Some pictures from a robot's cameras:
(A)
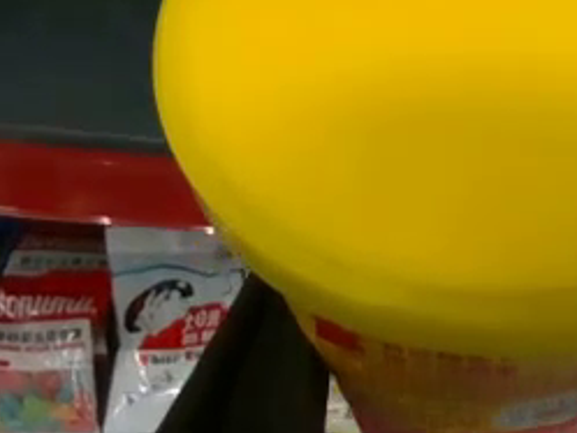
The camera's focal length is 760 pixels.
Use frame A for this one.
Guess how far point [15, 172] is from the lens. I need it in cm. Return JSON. {"estimate_cm": 43.1}
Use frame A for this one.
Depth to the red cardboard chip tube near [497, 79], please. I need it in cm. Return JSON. {"estimate_cm": 6.9}
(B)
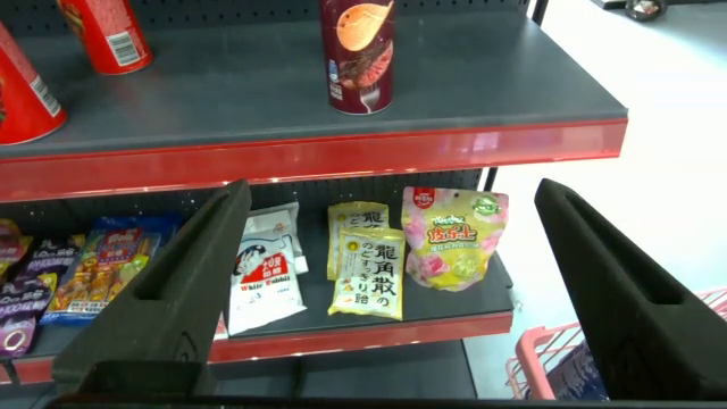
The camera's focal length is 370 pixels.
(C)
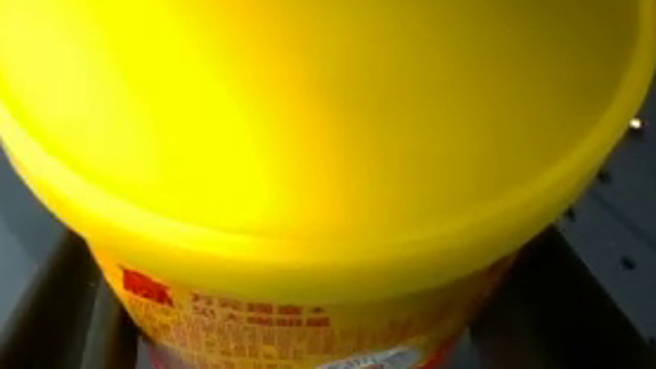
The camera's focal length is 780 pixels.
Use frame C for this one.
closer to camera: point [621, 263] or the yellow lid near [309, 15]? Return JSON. {"estimate": "yellow lid near [309, 15]"}
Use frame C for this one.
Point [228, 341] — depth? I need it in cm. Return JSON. {"estimate_cm": 8.5}
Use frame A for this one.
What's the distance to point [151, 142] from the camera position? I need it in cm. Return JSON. {"estimate_cm": 42.5}
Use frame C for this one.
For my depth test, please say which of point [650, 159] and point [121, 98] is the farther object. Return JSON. {"estimate": "point [650, 159]"}
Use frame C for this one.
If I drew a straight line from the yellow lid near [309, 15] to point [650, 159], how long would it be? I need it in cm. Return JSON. {"estimate_cm": 22.2}
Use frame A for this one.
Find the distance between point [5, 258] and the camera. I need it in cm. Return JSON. {"estimate_cm": 88.0}
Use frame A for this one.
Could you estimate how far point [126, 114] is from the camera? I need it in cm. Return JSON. {"estimate_cm": 43.9}
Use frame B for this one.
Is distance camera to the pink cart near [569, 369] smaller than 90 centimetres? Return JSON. {"estimate": true}
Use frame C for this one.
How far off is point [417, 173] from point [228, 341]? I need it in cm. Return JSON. {"estimate_cm": 3.0}
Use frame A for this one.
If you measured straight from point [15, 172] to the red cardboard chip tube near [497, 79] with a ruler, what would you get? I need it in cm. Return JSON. {"estimate_cm": 39.4}
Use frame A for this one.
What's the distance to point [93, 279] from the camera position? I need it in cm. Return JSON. {"estimate_cm": 83.7}
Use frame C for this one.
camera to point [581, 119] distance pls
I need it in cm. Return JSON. {"estimate_cm": 7.3}
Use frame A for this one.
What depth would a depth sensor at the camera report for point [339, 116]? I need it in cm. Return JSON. {"estimate_cm": 6.9}
